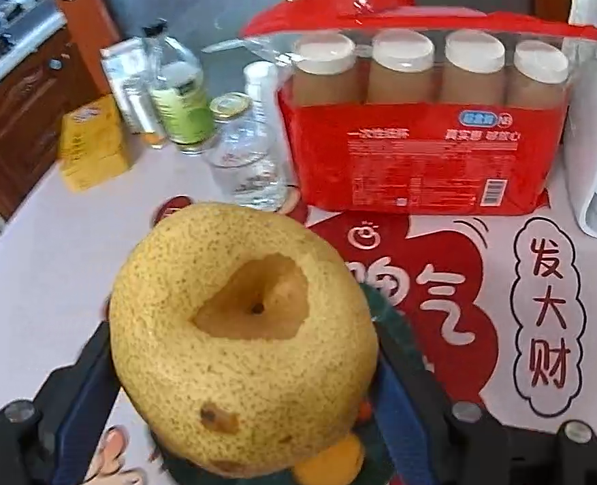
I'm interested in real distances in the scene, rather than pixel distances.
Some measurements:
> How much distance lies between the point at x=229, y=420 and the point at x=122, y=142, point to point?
~58.0 cm
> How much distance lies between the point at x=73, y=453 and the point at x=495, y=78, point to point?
~37.3 cm
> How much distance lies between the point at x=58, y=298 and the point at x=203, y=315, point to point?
~46.0 cm
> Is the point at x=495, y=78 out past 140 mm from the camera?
yes
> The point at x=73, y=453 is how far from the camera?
~6.8 cm
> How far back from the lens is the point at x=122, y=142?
~56.7 cm
